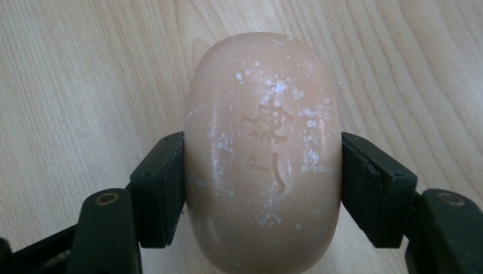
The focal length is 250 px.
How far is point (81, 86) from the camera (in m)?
0.130
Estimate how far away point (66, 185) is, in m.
0.126
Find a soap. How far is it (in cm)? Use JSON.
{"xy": [262, 152], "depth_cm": 7.7}
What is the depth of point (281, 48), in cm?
8.5
